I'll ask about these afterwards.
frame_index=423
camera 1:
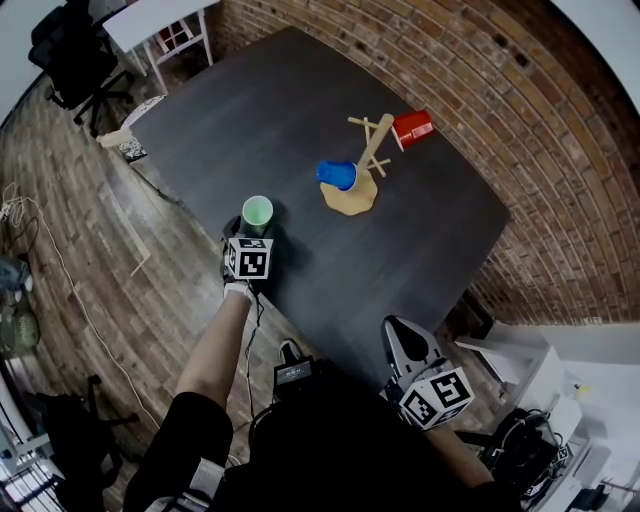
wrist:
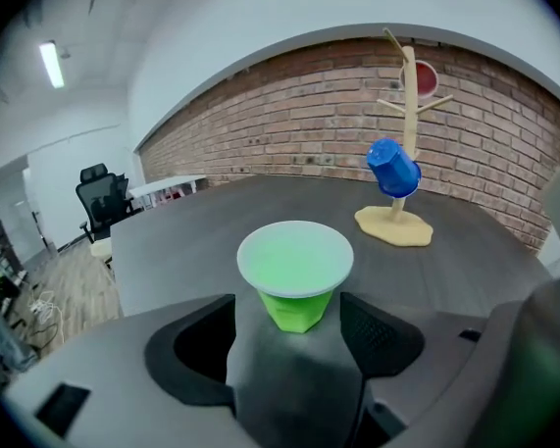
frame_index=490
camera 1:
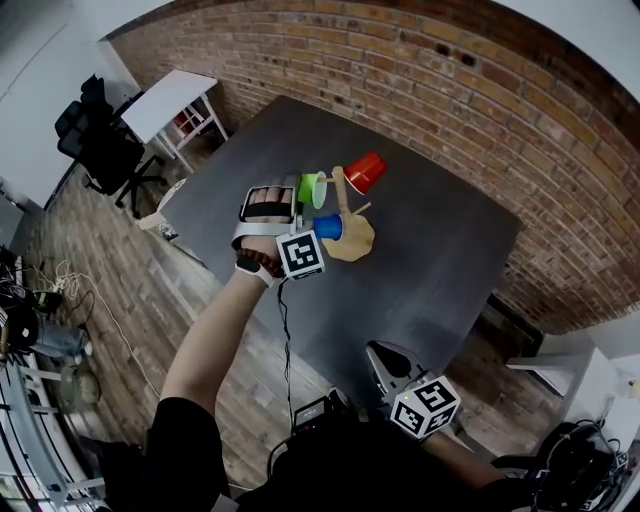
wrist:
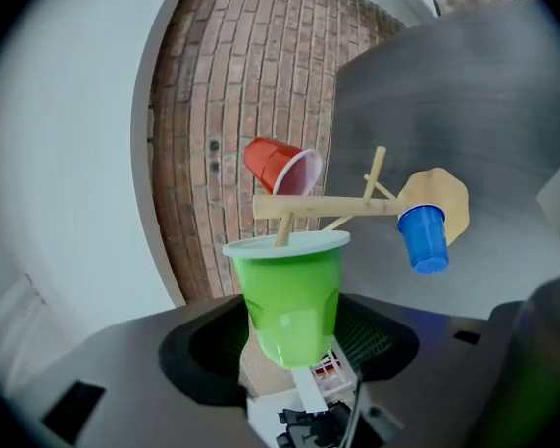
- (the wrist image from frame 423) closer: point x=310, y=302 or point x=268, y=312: point x=310, y=302
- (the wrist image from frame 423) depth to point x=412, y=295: 0.120 metres
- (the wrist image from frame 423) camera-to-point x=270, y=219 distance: 0.325 metres
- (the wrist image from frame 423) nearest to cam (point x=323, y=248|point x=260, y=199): point x=323, y=248
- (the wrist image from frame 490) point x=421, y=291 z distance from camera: 0.234 metres
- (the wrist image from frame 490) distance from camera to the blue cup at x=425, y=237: 0.136 metres
